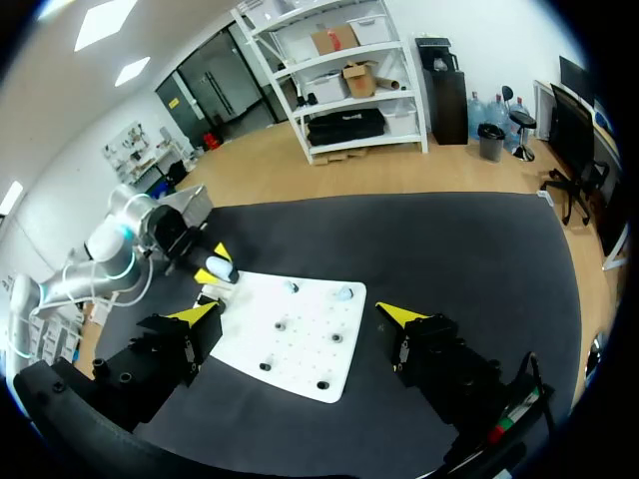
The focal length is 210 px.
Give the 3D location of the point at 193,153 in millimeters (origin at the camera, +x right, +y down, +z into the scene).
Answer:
(-2732, -1942, 4346)

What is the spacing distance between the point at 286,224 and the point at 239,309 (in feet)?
0.62

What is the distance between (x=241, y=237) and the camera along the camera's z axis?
1.466ft

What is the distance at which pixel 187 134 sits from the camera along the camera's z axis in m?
4.12

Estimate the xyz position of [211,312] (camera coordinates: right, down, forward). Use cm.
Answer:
(-4.7, 4.0, 9.3)

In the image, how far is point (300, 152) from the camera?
2.36 m

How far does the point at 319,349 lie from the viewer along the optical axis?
23.1 centimetres

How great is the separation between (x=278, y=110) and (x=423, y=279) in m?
3.99

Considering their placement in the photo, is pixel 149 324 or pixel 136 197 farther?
pixel 136 197

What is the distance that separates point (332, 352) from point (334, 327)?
0.03 meters

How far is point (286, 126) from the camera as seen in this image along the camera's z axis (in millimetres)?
3305

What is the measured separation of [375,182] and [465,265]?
4.681 feet

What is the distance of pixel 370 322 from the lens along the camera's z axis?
23.5 cm

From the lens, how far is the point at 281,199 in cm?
185.5

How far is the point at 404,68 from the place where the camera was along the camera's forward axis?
1.31 meters

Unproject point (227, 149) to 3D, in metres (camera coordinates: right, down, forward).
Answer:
(-1.589, -1.697, 3.825)

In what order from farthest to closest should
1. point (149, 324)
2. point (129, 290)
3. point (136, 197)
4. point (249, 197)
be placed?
point (249, 197) > point (129, 290) > point (136, 197) > point (149, 324)

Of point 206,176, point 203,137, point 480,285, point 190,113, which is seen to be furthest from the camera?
point 203,137

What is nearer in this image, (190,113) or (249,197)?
(249,197)

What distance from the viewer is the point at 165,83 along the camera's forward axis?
304.0cm

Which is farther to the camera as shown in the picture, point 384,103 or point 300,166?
point 300,166

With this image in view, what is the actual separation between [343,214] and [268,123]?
4.02 meters

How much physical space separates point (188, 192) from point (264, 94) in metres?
3.53
